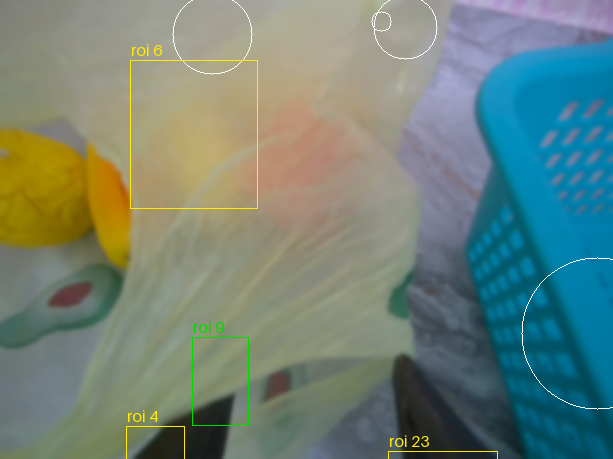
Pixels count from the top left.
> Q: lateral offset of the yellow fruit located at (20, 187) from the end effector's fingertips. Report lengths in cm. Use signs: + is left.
+17.0
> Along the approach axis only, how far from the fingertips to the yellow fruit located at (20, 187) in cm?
8.7
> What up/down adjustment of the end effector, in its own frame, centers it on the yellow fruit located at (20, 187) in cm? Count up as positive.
+3.2
